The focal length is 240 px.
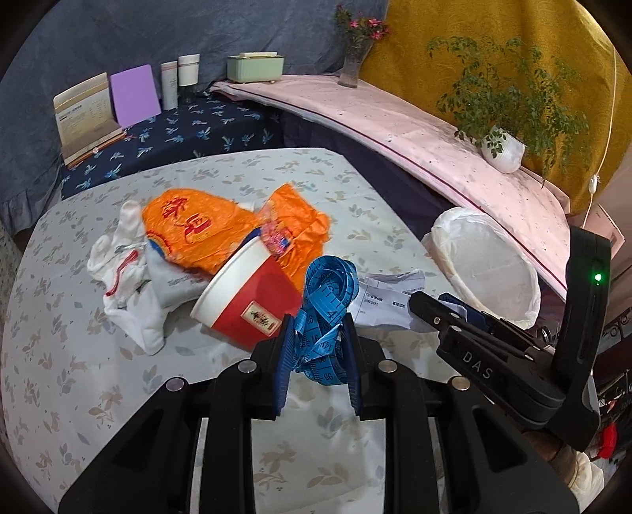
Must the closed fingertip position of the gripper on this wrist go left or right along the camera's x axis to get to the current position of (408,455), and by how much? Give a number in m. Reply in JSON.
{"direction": "right", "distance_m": 0.021}

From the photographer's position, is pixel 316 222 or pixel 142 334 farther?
pixel 316 222

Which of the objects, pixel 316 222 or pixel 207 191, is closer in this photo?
pixel 316 222

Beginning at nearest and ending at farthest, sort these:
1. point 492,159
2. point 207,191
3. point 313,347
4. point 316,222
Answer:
point 313,347 < point 316,222 < point 207,191 < point 492,159

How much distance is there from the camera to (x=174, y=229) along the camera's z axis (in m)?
0.19

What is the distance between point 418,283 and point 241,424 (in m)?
0.19

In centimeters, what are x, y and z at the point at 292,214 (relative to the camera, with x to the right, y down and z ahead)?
(-2.6, -4.5, 25.5)

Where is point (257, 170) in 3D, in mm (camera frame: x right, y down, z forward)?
(-99, -143, 378)

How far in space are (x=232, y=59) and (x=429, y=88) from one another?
0.85 metres

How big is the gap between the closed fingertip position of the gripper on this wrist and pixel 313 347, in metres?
0.03

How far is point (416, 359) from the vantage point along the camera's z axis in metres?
0.22

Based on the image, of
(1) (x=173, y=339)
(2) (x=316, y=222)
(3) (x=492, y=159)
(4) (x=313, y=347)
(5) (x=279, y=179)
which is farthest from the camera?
(3) (x=492, y=159)

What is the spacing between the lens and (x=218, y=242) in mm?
181

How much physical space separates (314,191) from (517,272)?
16.79 inches

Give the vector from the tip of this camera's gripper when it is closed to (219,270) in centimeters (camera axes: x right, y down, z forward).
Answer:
(-6.9, -2.5, 3.3)

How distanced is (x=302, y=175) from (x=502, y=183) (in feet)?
1.94

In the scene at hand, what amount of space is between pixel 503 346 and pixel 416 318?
82 mm

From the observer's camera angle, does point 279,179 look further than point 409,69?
No

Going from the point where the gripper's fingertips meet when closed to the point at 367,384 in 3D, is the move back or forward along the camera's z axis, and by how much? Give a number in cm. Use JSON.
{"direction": "back", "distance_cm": 6.1}

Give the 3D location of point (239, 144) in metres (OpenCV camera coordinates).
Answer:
(-0.240, -0.347, 0.666)

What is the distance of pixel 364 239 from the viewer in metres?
0.31

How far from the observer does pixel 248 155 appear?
406 mm

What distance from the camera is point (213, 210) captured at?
0.724 ft

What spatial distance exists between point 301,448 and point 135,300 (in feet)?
0.66

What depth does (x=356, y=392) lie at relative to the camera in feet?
0.23

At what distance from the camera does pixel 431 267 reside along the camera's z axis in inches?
11.66

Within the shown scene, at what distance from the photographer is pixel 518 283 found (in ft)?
1.16
